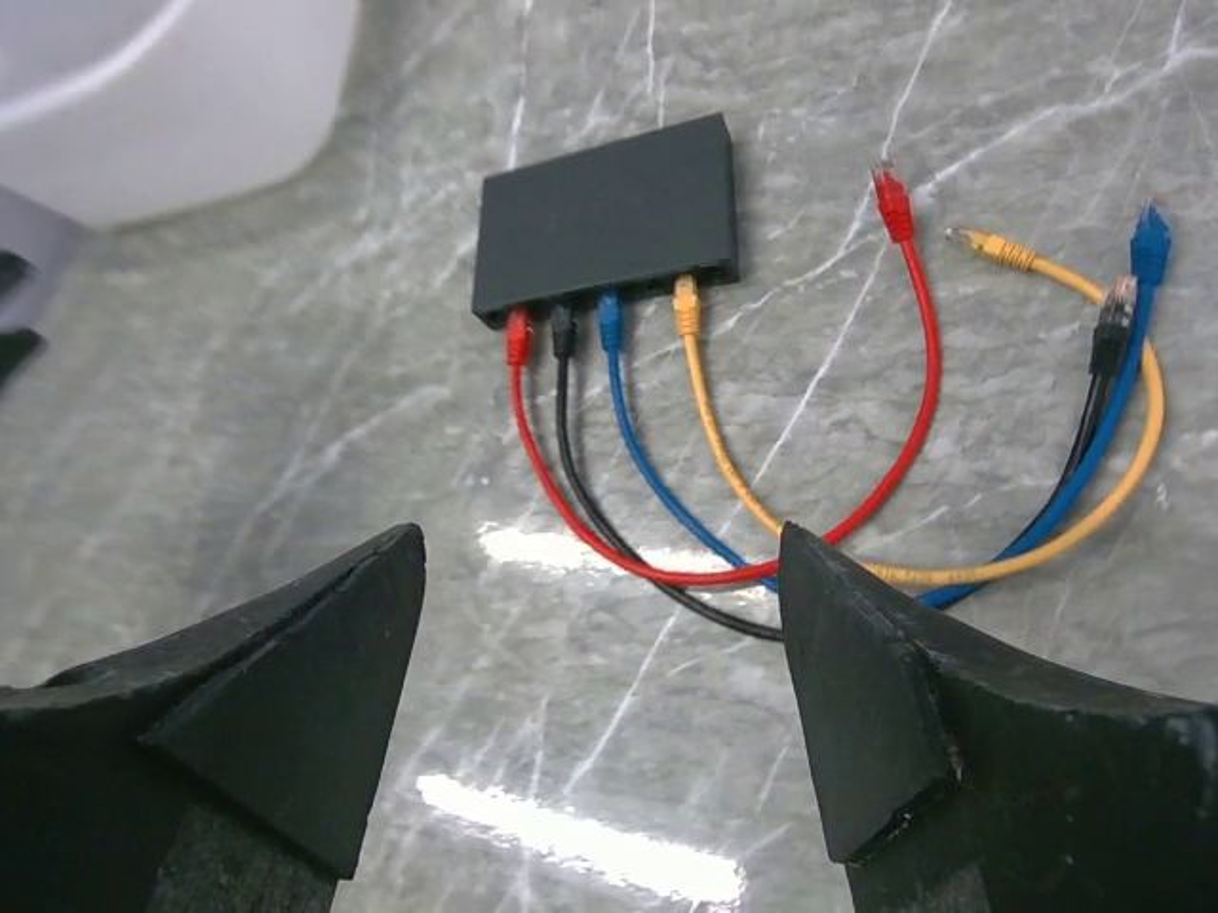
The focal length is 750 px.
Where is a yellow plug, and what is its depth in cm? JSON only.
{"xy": [687, 303], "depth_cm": 40.3}
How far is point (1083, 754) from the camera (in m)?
0.051
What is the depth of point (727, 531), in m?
0.372
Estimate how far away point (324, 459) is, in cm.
48.7
